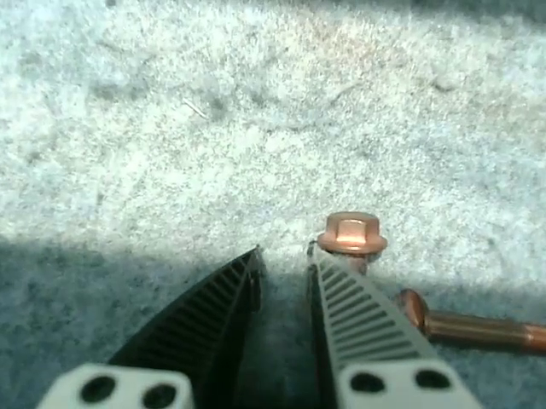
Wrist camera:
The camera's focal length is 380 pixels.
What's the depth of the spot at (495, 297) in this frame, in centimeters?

about 13.0 cm

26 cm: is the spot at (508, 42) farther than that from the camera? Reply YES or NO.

NO

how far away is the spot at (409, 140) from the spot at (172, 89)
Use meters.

about 0.077 m

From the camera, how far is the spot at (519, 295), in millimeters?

about 131 mm

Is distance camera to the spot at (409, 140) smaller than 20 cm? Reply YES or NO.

YES

